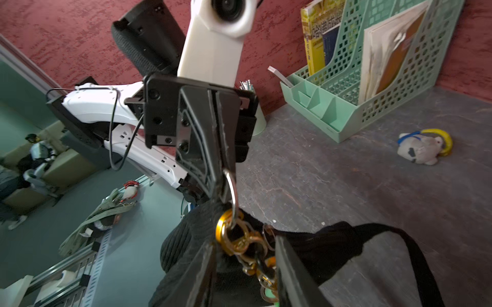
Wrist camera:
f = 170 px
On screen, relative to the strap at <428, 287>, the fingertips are higher.
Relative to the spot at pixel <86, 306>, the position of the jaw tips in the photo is higher.
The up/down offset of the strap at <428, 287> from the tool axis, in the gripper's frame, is 21.7 centimeters down.
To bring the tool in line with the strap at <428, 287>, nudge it right.
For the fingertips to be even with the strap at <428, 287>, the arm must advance 9.4 centimeters.
